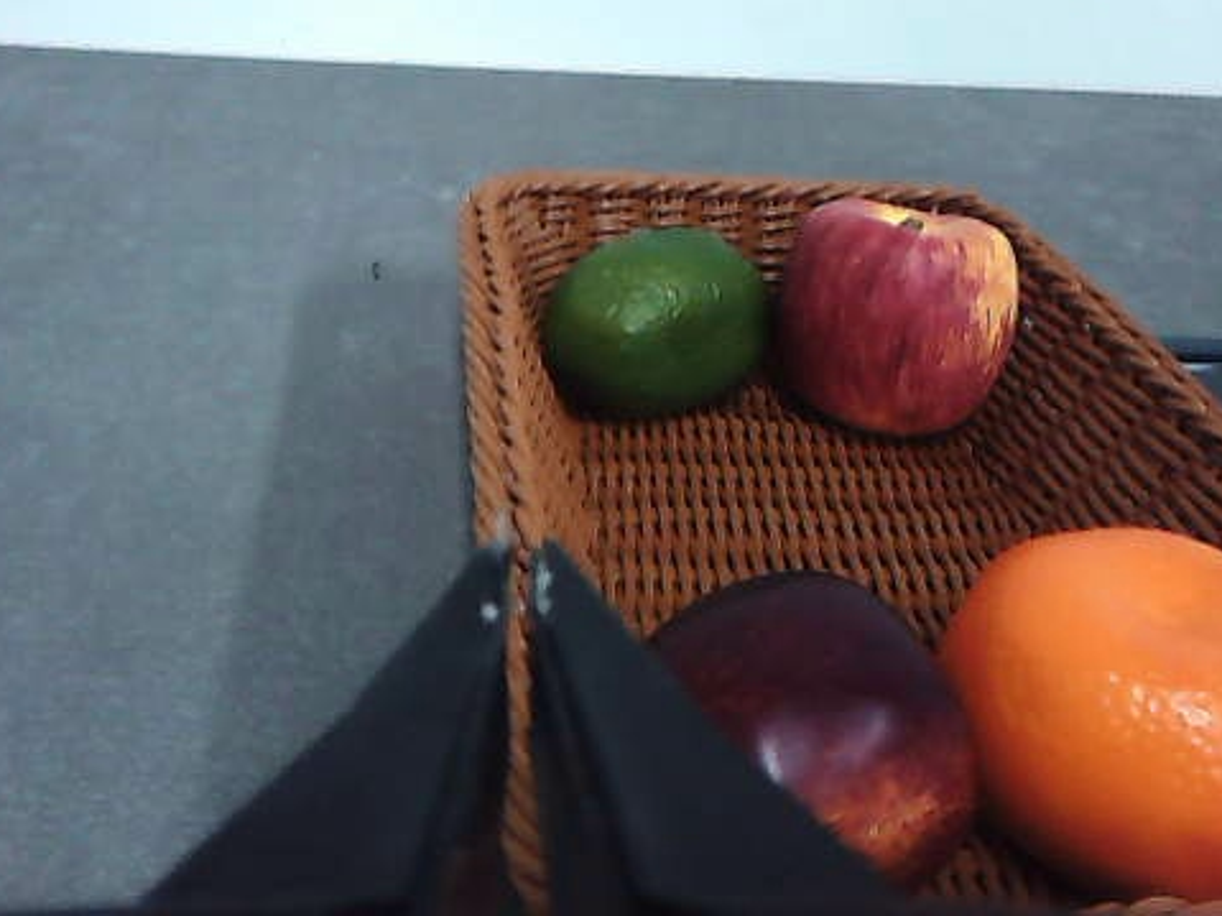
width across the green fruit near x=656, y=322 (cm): 7.1
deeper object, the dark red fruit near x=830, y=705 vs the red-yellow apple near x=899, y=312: red-yellow apple
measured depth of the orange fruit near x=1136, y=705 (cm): 20.7
